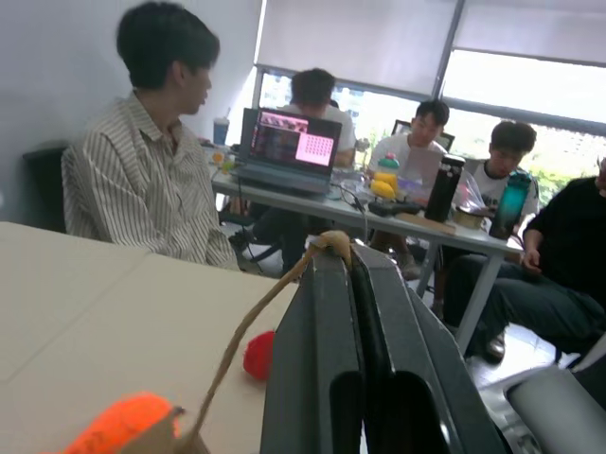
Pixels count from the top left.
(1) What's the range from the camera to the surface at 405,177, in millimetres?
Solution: Approximately 1394 millimetres
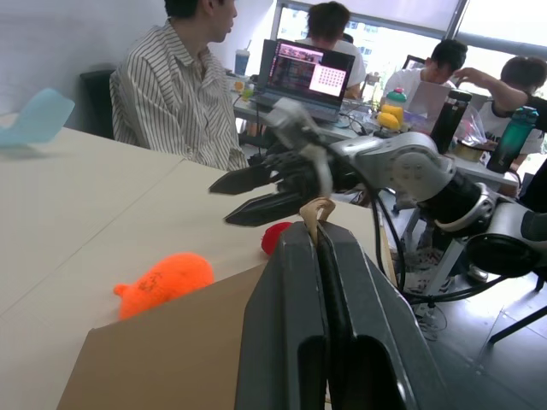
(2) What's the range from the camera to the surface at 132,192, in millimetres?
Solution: Approximately 560 millimetres
